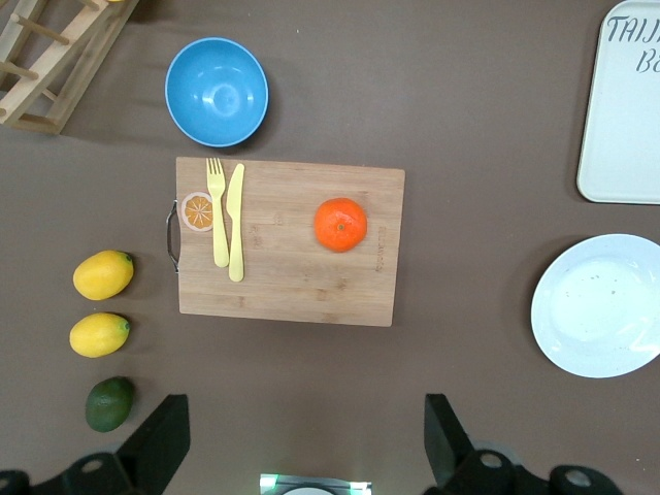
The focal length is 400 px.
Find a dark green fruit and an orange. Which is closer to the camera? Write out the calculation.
Dark green fruit: at (110, 403), depth ≈ 60.8 cm
Orange: at (340, 225), depth ≈ 53.0 cm
Comparison: 53.0 < 60.8
Closer to the camera: orange
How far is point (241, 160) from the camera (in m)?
0.574
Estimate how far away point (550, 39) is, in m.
0.547
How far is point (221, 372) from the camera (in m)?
0.650
